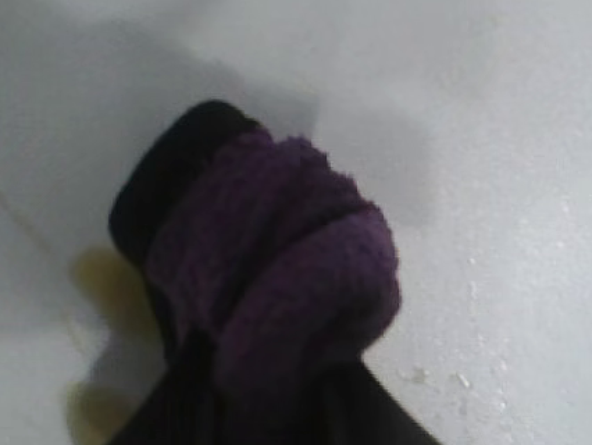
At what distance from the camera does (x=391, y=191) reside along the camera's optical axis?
0.496 ft

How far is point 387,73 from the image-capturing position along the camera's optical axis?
146mm

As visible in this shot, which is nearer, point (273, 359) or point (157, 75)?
point (273, 359)

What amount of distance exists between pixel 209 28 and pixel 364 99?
3.5cm

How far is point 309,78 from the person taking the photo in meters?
0.145

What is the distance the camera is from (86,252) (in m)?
0.151

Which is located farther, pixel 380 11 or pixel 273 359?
pixel 380 11

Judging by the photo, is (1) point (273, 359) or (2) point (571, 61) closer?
(1) point (273, 359)

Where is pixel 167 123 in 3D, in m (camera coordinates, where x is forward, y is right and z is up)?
(0.145, -0.027, 0.021)

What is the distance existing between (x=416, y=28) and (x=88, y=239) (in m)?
0.081

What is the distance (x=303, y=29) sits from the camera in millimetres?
143

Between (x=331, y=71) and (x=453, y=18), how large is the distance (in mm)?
26

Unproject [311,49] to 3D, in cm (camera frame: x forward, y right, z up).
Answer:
(14.4, 0.3, 3.5)

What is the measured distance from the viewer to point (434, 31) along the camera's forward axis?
5.71 inches

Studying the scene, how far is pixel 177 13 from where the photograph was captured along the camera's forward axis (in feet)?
0.460

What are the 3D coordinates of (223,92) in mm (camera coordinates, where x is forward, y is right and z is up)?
(145, -15, 27)

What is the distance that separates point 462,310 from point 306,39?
0.066 metres

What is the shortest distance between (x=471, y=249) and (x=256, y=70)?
0.059 m

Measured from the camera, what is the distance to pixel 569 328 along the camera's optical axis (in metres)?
0.159

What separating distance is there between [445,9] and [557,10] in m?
0.022

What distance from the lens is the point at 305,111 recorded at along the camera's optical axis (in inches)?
5.78
